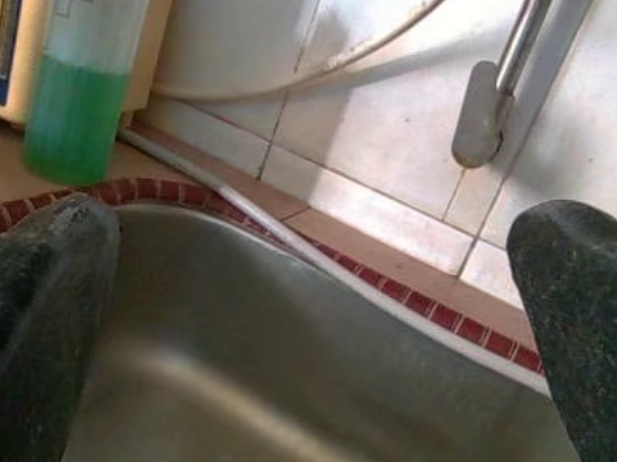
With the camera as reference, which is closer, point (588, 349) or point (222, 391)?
point (588, 349)

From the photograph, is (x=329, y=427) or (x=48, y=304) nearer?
(x=48, y=304)

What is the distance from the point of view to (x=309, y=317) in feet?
1.474

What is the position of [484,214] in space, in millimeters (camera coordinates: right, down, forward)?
(132, -14, 478)

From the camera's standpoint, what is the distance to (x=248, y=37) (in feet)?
1.705

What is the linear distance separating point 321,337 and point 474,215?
0.493 ft

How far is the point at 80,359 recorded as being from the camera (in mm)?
82

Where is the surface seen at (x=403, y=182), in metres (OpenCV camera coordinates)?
(0.075, -0.040, 0.496)

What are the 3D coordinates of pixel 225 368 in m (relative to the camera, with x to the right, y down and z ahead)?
(-0.066, 0.107, 0.484)

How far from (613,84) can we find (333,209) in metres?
0.224

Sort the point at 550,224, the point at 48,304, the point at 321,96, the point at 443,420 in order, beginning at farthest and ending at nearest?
the point at 321,96 > the point at 443,420 > the point at 550,224 > the point at 48,304

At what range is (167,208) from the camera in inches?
17.92

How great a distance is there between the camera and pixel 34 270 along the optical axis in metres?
0.070

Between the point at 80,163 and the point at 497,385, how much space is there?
30.7 cm

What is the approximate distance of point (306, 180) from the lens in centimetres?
52.7

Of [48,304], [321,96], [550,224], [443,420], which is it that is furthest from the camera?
[321,96]

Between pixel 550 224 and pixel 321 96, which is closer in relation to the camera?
pixel 550 224

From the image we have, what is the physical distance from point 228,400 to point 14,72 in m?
0.287

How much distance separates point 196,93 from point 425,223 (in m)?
0.232

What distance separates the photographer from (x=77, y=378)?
8.1 cm

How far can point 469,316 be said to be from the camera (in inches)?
17.42

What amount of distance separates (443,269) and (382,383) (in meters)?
0.111

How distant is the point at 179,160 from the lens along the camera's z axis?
491 millimetres
